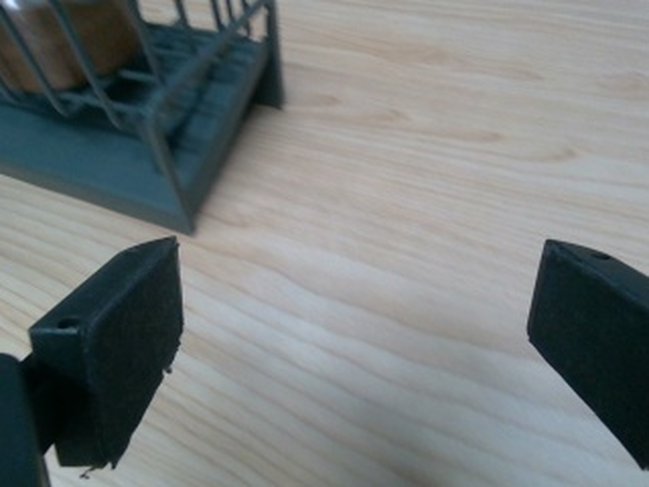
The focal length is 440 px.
Tell me the distance from the viewpoint to the brown cup at pixel [55, 39]. Use millimeters.

Roughly 158 mm

what is distance between the surface at [84, 339] and the brown cup at pixel [55, 39]
Use millimeters.

Roughly 148 mm

So how far away from us is the surface at [276, 268] in this picture? Use millimeters.

Roughly 173 mm

Depth-wise, the surface at [291, 410] or the surface at [228, 35]: which comes first?

The surface at [291, 410]

Can you tell me whether the surface at [532, 447] or the surface at [250, 319] is closer to the camera?

The surface at [532, 447]

